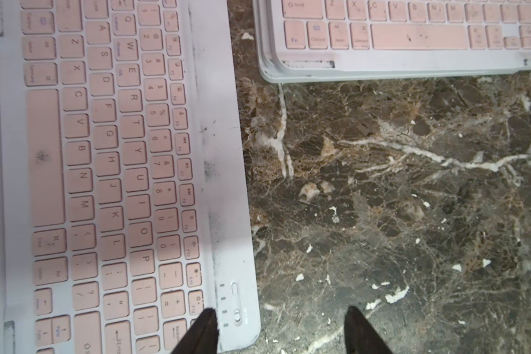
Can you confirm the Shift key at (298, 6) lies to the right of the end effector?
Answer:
yes
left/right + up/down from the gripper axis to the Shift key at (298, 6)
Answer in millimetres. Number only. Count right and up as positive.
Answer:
[14, 112]
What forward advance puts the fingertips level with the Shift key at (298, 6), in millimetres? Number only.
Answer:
160
